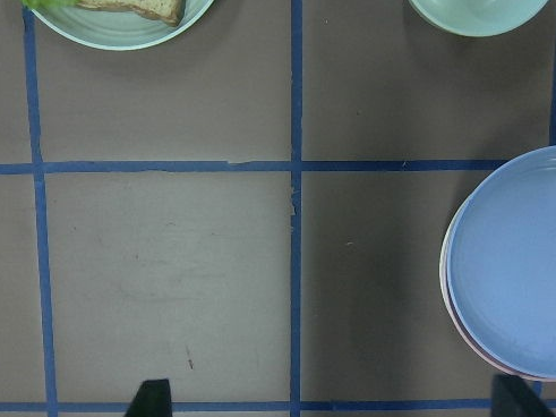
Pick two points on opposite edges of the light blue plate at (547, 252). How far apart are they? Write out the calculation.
Physical size ≈ 21.1 cm
Edges: (546, 147), (546, 377)
Size in pixels = 377 - 147 = 230 px
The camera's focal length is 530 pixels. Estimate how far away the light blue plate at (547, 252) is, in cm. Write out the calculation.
Distance from the camera = focal length · physical size / size in pixels = 530 · 21.1 / 230 = 48.6 cm
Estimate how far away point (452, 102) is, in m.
0.49
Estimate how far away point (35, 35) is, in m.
0.47
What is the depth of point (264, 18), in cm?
47.6
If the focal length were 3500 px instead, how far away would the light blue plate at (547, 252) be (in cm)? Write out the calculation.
Distance from the camera = focal length · physical size / size in pixels = 3500 · 21.1 / 230 = 321.1 cm
